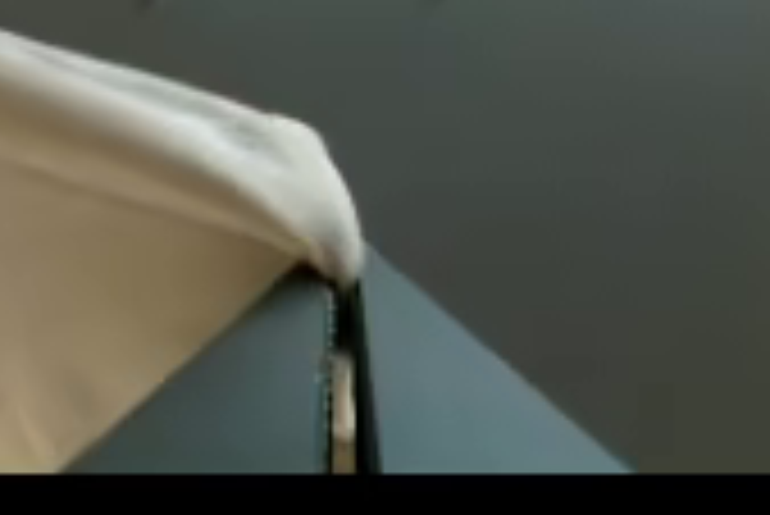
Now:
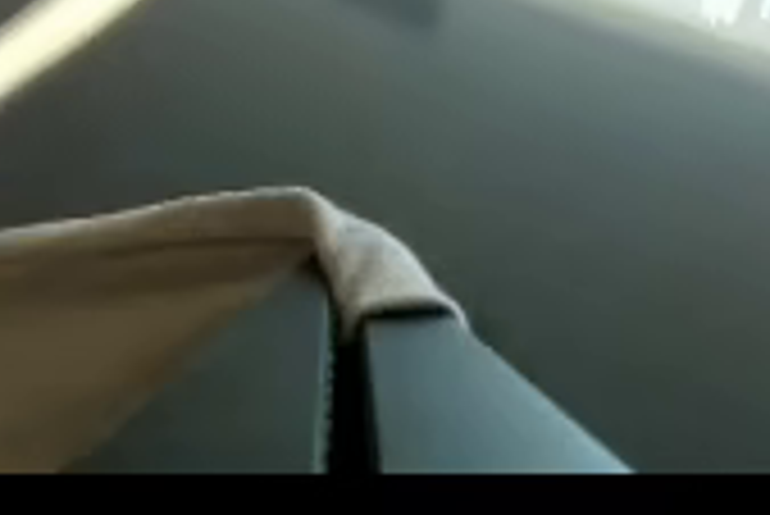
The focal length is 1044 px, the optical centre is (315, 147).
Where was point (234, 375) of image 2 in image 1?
on the gripper
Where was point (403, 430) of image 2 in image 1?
on the gripper
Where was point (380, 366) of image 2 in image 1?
on the gripper
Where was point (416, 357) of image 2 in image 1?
on the gripper
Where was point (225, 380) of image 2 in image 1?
on the gripper
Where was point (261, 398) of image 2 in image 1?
on the gripper
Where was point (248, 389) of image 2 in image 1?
on the gripper
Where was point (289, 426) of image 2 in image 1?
on the gripper
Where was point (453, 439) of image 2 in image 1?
on the gripper
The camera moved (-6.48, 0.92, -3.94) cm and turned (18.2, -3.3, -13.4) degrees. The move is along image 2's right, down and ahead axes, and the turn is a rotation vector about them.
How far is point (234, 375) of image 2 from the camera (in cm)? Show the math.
In image 1: it moves with the camera, so can't triangulate
Estimated depth: about 11.8 cm
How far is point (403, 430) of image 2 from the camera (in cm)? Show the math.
In image 1: it moves with the camera, so can't triangulate
Estimated depth: about 10.7 cm
